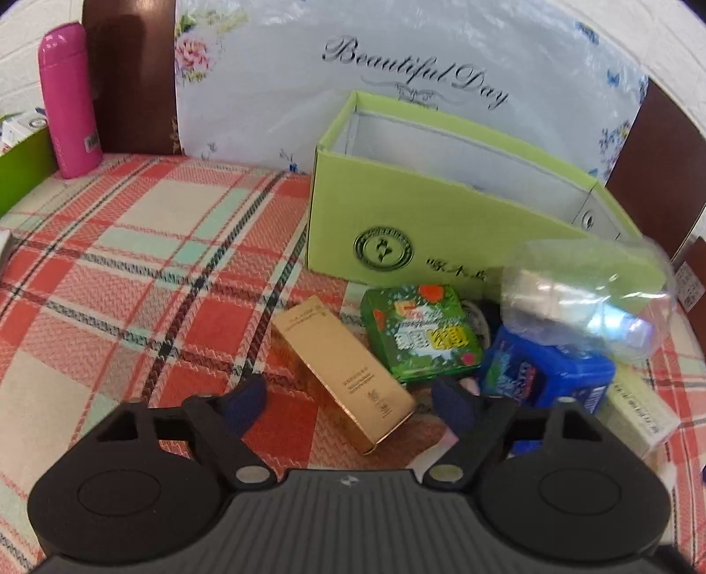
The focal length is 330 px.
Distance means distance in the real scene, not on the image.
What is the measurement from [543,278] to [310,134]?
26.2cm

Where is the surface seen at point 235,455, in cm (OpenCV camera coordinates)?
(-2.6, 3.6, 6.6)

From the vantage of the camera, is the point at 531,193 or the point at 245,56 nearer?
the point at 245,56

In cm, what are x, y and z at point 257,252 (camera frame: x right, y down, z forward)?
(-6.3, -3.3, 22.2)

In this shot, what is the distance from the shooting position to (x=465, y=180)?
0.991 ft

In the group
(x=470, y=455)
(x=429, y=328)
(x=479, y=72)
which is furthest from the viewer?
(x=479, y=72)

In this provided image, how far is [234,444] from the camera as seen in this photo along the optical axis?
71 mm

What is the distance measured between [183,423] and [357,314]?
0.442 feet

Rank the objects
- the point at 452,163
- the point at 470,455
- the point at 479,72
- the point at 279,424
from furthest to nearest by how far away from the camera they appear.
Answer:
the point at 452,163, the point at 479,72, the point at 279,424, the point at 470,455

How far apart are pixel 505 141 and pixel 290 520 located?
0.330 m

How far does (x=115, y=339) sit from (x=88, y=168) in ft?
0.906

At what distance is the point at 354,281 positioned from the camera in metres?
0.217

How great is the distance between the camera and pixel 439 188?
157 mm

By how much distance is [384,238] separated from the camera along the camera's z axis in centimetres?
18.7

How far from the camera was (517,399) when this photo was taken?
0.443 feet

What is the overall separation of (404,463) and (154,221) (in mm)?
249

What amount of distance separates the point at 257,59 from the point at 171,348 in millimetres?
261

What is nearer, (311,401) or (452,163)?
(311,401)

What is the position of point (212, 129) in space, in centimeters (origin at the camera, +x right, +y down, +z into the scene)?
(-14.4, -18.0, 29.4)

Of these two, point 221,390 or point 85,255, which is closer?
point 221,390

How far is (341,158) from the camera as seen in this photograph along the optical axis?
15.3 centimetres

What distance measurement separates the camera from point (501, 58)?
209mm

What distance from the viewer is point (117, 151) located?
313 mm
